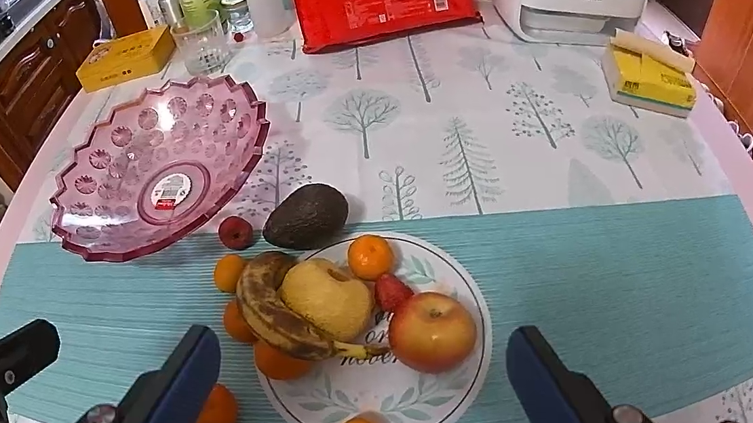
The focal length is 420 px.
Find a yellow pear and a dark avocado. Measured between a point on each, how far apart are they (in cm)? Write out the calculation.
Yellow pear: at (332, 299), depth ≈ 30.1 cm
Dark avocado: at (305, 217), depth ≈ 36.8 cm
Offset in the image plane ≈ 6.7 cm
Depth offset = 36.8 - 30.1 = 6.7 cm
Total distance = √(offset in the image plane² + depth offset²) = √(6.7² + 6.7²) = 9.5 cm
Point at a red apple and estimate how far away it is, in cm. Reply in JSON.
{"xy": [432, 332], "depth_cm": 28.5}
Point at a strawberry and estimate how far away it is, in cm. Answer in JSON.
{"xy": [391, 291], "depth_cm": 33.6}
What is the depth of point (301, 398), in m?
0.315
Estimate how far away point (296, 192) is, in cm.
38.1
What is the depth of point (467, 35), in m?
0.617
